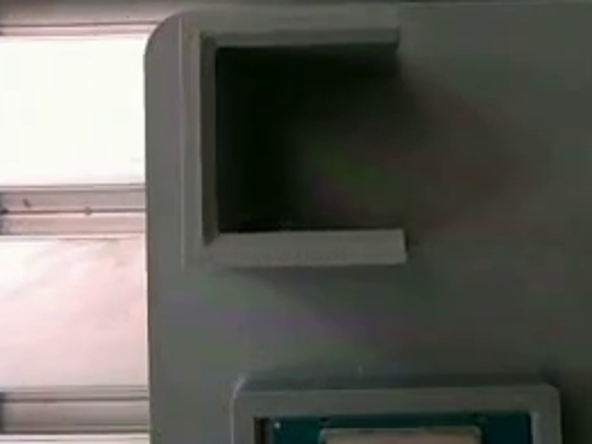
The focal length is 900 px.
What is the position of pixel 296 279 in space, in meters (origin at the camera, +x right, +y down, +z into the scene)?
(0.000, 0.011, 0.174)

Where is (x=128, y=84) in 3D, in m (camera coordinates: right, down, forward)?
(-0.033, -0.028, 0.181)

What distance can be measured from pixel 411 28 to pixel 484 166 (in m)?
0.030

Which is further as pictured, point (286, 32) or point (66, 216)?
point (66, 216)

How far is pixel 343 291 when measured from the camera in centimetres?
17.3

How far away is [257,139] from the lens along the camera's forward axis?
16.9 centimetres

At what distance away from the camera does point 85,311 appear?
0.599ft

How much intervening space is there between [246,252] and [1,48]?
0.081m

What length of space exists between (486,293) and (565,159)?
30 millimetres

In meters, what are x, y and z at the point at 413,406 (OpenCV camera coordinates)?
(0.021, 0.033, 0.160)

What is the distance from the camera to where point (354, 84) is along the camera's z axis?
17.2 centimetres

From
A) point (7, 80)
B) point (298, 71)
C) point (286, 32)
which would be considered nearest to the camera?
point (286, 32)

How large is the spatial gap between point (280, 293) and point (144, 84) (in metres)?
0.050

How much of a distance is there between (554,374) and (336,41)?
79 millimetres

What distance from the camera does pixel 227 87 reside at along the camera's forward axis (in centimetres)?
14.5

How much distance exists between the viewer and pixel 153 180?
176mm

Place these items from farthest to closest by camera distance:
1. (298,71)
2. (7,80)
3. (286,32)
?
(7,80)
(298,71)
(286,32)

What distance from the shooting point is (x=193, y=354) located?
17.5 cm

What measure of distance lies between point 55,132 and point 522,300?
0.098 metres

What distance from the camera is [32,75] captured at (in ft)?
0.599

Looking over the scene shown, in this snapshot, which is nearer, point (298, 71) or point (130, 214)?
point (298, 71)

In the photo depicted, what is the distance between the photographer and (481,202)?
6.74 inches
